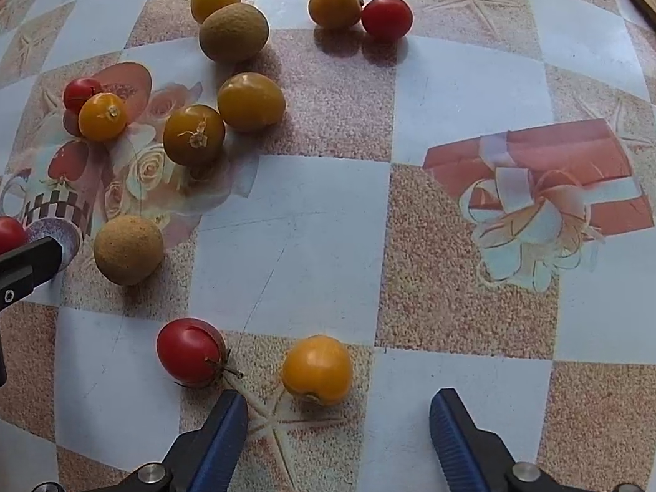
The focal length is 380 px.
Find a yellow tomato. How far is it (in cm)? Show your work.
Pixel: (317, 371)
Opposite edges: (285, 358), (351, 378)
Size in the image = sqrt((351 - 285)**2 + (378 - 358)**2) = 69 px
Physical size ~ 2.0 cm
Distance = focal length * physical size / size in the image = 380 * 2.0 / 69 = 11.0 cm
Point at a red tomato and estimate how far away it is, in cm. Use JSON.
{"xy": [386, 17], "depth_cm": 11.6}
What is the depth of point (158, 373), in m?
0.128
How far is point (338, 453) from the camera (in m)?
0.124
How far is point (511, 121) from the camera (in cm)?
12.6
